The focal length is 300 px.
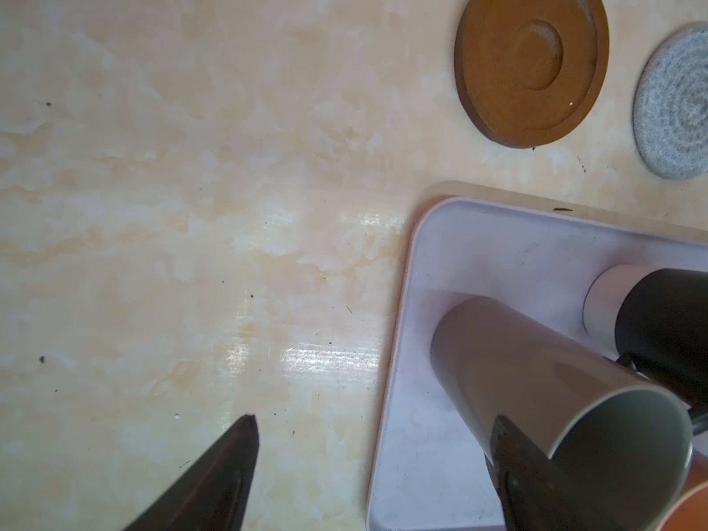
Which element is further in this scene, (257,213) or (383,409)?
(383,409)

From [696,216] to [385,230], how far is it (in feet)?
0.913

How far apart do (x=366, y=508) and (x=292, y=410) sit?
0.100 meters

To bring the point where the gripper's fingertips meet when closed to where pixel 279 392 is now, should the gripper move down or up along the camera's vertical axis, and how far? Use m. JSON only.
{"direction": "down", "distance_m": 0.036}

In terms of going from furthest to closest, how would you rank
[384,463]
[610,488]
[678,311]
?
[384,463], [678,311], [610,488]

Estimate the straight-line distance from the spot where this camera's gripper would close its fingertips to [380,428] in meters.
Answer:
0.149

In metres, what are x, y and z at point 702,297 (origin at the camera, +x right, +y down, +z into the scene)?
(0.211, 0.018, 0.165)

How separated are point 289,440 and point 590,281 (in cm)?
26.6

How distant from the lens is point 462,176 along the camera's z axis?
0.206 meters

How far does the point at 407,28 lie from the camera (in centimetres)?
18.4

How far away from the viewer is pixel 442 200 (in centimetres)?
20.7

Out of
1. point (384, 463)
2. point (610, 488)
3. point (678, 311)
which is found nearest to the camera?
point (610, 488)

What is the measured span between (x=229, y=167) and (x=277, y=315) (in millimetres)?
94

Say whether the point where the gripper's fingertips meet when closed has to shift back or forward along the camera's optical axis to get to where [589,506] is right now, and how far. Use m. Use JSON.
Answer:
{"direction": "back", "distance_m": 0.038}

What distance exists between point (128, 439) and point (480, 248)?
0.273 m

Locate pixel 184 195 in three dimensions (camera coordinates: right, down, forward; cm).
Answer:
(-10.2, -4.0, 18.8)

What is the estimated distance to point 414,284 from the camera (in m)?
0.213

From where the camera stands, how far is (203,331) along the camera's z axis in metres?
0.205

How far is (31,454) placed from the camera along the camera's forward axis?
0.676 feet

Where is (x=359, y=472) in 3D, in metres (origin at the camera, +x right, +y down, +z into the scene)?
(0.006, 0.154, 0.240)

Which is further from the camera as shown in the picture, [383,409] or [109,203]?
[383,409]

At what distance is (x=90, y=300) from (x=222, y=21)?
0.571ft

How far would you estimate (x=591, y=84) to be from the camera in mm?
194

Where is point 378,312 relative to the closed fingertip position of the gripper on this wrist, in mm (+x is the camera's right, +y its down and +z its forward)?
(12, -17, 122)

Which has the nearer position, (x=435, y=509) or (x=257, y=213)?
(x=257, y=213)

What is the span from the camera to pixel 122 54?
0.560 ft

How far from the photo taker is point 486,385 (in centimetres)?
16.0
